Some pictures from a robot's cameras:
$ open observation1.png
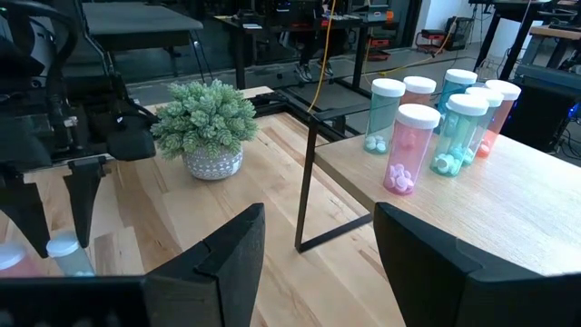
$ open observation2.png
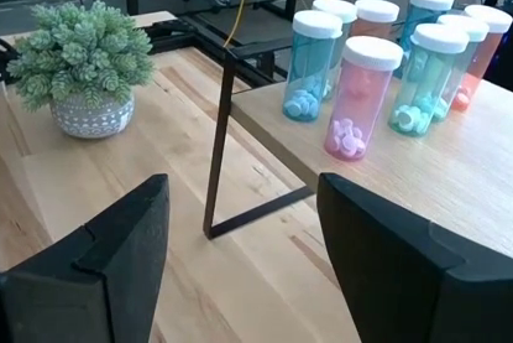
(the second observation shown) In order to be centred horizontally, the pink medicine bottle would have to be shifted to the left.
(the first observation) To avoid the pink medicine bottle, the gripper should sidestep left.
